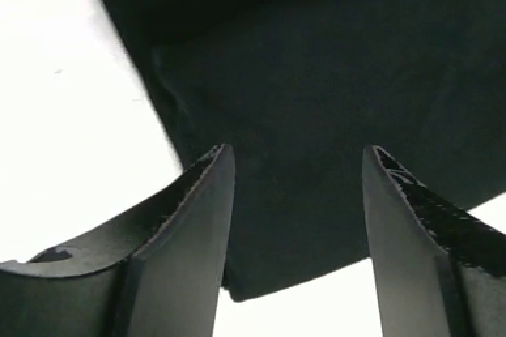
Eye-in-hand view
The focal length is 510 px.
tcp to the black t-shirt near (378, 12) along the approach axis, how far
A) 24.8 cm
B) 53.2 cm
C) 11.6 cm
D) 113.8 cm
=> C) 11.6 cm
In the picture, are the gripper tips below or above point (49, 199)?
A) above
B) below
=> A) above
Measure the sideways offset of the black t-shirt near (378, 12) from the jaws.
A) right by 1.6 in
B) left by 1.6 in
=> A) right by 1.6 in
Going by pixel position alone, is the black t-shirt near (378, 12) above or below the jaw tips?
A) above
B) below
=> A) above
